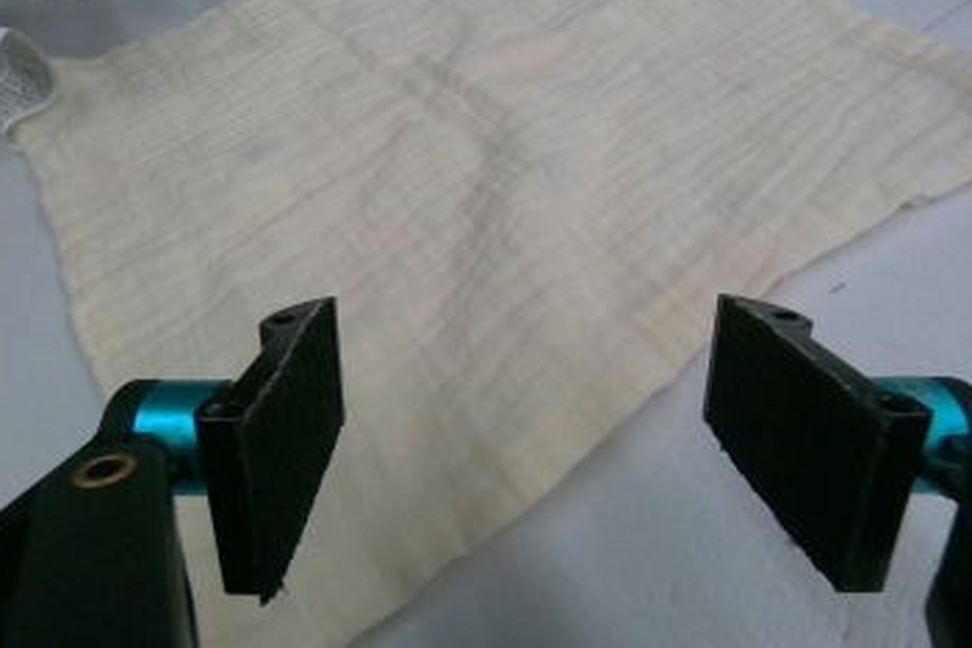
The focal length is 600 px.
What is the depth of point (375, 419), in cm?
15.4
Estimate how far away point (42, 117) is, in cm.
26.9
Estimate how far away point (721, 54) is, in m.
0.224
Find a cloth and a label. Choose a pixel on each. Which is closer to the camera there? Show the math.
Cloth: pixel (458, 162), depth: about 20.9 cm
Label: pixel (6, 78), depth: about 26.6 cm
Depths: 20.9 < 26.6
Closer: cloth
